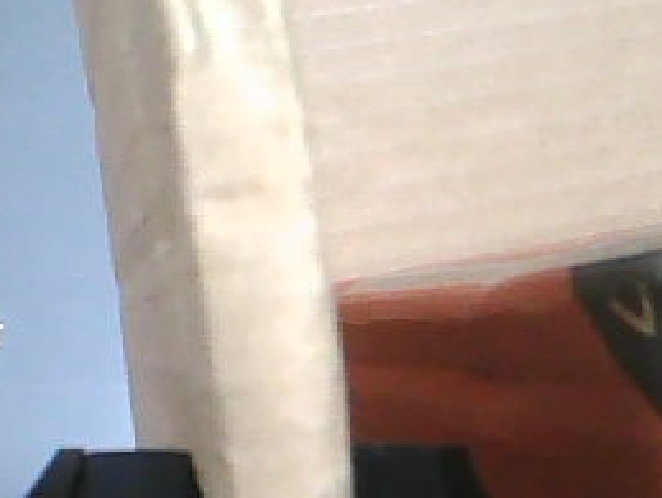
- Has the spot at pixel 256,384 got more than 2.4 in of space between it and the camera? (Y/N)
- Y
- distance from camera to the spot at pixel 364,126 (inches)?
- 11.7 in
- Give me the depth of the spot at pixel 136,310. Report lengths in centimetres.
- 12.1 cm
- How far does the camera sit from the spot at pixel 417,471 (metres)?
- 0.104 m
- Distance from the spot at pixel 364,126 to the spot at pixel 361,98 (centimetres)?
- 0.7 cm
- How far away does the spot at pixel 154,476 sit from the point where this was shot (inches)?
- 4.1 in
